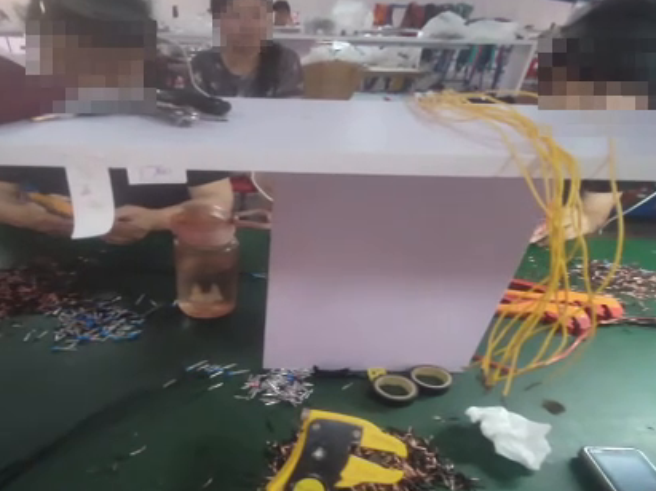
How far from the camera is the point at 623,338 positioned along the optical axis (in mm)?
708

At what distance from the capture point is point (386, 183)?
1.541 ft

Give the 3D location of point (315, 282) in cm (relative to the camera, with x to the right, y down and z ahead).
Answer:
(-1.5, 5.1, 50.1)

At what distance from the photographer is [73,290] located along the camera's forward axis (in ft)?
2.287

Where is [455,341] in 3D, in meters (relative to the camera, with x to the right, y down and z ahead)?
(0.141, 0.146, 0.578)

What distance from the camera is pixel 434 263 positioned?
52.8cm

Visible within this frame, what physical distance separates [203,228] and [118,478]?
1.162 ft

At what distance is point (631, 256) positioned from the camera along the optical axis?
0.987 m

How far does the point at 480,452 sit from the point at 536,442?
0.055 metres

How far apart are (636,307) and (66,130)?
799mm

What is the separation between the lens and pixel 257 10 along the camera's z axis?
1567mm

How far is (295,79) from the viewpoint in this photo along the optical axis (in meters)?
1.659

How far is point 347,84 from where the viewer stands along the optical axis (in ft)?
7.578

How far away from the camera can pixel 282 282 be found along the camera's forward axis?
19.37 inches

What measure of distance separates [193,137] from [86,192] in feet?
0.274

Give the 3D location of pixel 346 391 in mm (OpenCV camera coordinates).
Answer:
(19, 210, 531)
